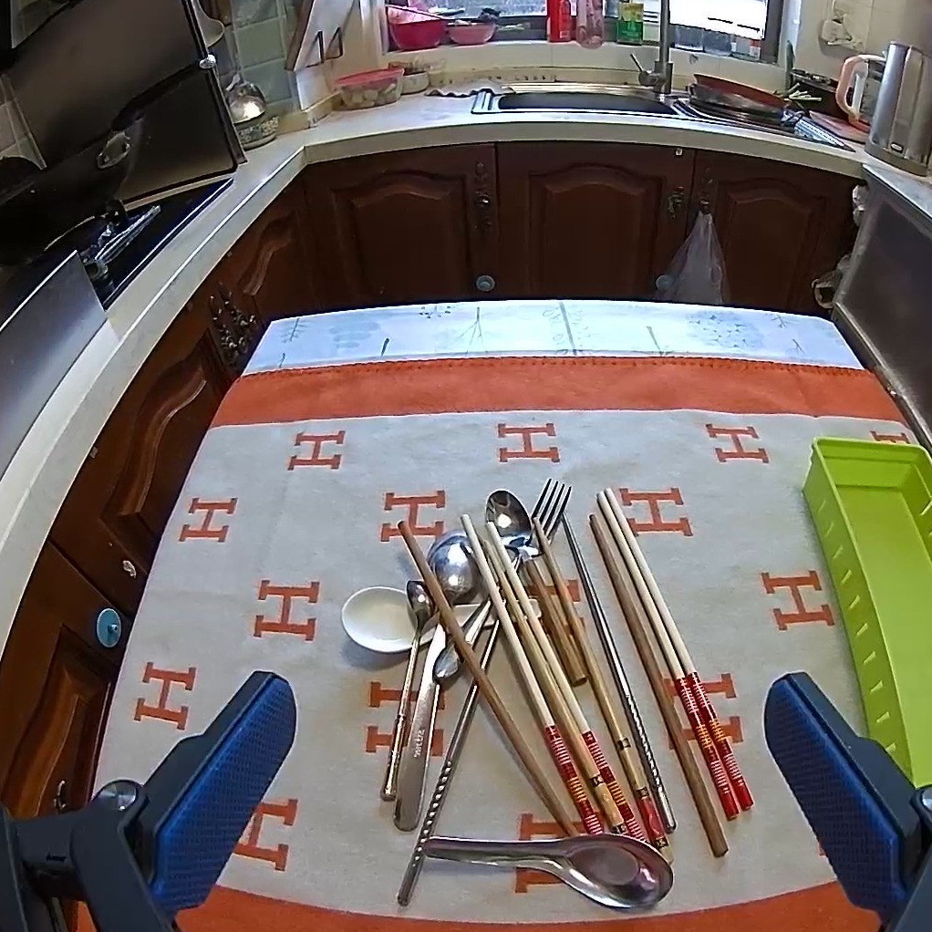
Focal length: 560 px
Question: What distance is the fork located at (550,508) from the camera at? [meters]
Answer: About 0.401 meters.

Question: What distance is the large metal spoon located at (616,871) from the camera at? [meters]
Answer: About 0.249 meters.

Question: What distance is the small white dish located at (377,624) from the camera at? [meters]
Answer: About 0.332 meters.

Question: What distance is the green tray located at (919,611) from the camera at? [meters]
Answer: About 0.338 meters.

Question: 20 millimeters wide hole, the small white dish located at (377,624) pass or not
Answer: No.

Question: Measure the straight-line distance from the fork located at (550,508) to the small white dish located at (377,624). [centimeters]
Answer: About 14.7 centimeters.

